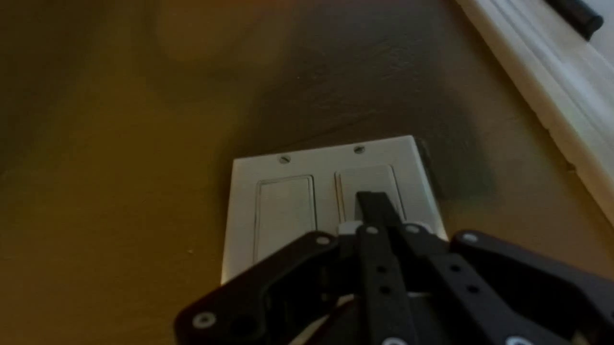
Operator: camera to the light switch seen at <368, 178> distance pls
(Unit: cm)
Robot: 20.0 cm
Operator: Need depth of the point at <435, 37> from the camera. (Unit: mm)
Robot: 283 mm
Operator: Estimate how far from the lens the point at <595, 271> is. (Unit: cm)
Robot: 15.8 cm
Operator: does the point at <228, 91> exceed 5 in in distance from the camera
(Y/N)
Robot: Y
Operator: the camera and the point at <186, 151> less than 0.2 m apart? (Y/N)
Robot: N
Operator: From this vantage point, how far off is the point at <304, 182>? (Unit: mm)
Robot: 206 mm
